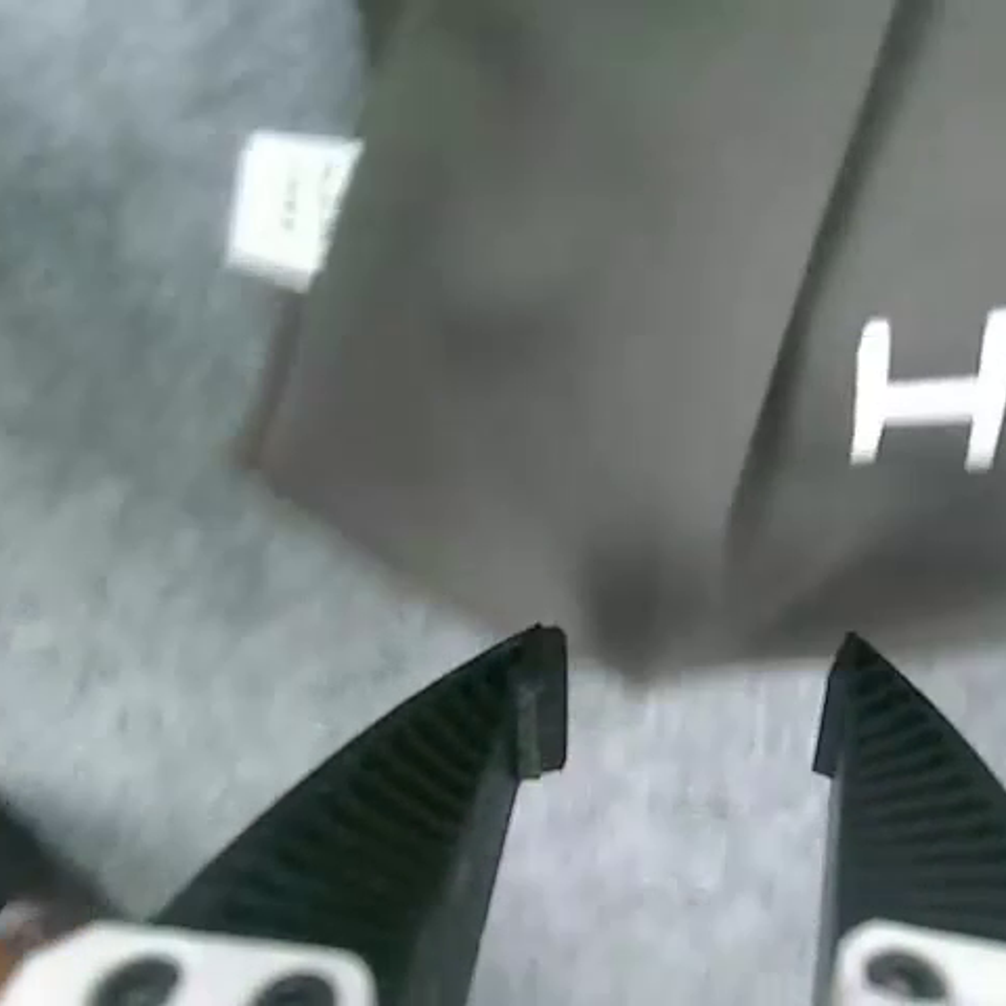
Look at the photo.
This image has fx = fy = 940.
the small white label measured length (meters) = 0.02
